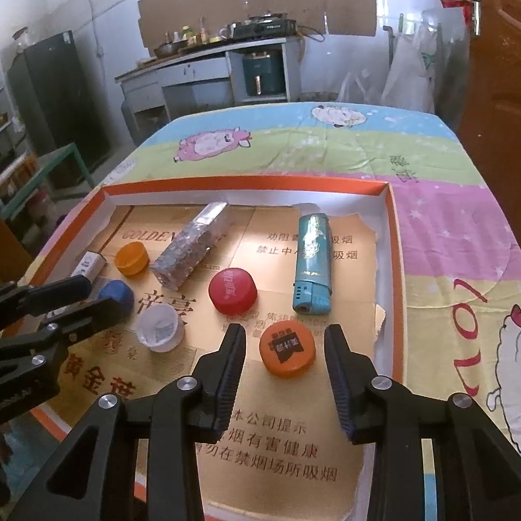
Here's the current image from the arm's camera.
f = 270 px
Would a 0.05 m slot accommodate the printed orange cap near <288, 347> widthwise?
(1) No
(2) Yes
2
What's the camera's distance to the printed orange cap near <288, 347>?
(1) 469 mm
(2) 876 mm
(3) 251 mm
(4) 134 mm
4
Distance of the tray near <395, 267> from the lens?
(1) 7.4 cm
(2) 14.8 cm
2
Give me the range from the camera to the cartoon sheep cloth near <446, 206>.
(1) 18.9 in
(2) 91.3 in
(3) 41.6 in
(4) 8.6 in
4
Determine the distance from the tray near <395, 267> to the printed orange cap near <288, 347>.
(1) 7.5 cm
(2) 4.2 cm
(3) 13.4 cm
1
